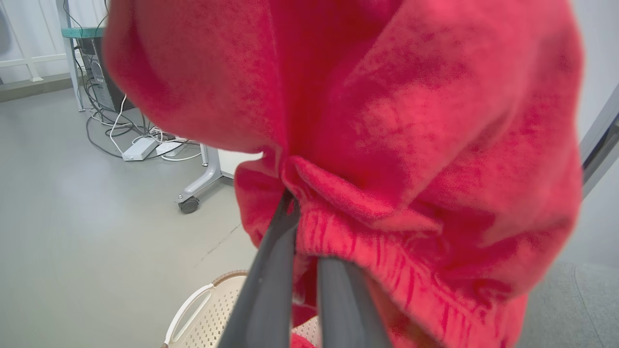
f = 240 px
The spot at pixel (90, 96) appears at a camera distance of 1.57 metres.
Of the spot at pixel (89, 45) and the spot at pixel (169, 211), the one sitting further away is the spot at pixel (89, 45).
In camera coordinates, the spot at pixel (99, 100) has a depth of 1.54 metres.
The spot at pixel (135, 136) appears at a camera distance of 1.30 metres.
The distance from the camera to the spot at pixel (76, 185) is 0.91 metres.
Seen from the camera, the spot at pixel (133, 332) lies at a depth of 0.50 metres.
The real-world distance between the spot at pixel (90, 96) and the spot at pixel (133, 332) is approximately 1.78 metres.
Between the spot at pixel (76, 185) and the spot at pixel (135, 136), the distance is 0.47 metres.
